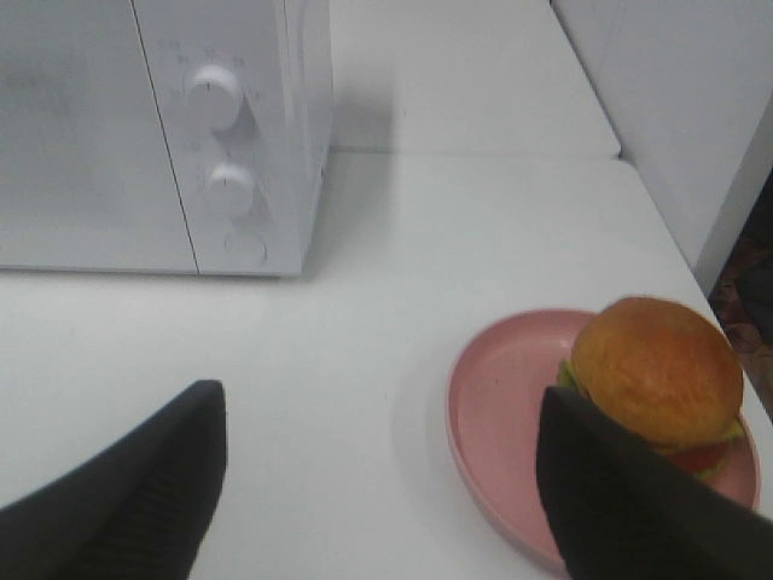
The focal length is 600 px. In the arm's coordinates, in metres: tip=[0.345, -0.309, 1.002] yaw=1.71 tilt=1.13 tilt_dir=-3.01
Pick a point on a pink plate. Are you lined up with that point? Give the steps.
Pink plate: at (507, 412)
Going straight down, the gripper lands: below the picture
Offset right in the picture ≈ 0.100 m
Offset up in the picture ≈ 0.167 m
Picture right, in the arm's axes = (cos(yaw), sin(yaw)) = (cos(1.71), sin(1.71)) = (-0.139, 0.990)
Picture up, in the arm's axes = (-sin(yaw), cos(yaw)) = (-0.990, -0.139)
Move = offset right * picture right + offset up * picture up = 0.100 * (-0.139, 0.990) + 0.167 * (-0.990, -0.139) = (-0.179, 0.076) m
Goal = tip + move = (0.345, -0.309) + (-0.179, 0.076) = (0.166, -0.233) m
Length of the move = sqrt((-0.179)^2 + 0.076^2) = 0.194 m
Lined up (within 0.02 m)? 0.194 >= 0.02, so no
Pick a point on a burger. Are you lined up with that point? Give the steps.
Burger: at (655, 369)
Going straight down, the gripper lands: below the picture
Offset right in the picture ≈ 0.152 m
Offset up in the picture ≈ 0.125 m
Picture right, in the arm's axes = (cos(yaw), sin(yaw)) = (cos(1.71), sin(1.71)) = (-0.139, 0.990)
Picture up, in the arm's axes = (-sin(yaw), cos(yaw)) = (-0.990, -0.139)
Move = offset right * picture right + offset up * picture up = 0.152 * (-0.139, 0.990) + 0.125 * (-0.990, -0.139) = (-0.145, 0.133) m
Goal = tip + move = (0.345, -0.309) + (-0.145, 0.133) = (0.200, -0.176) m
Length of the move = sqrt((-0.145)^2 + 0.133^2) = 0.197 m
Lined up (within 0.02 m)? 0.197 >= 0.02, so no
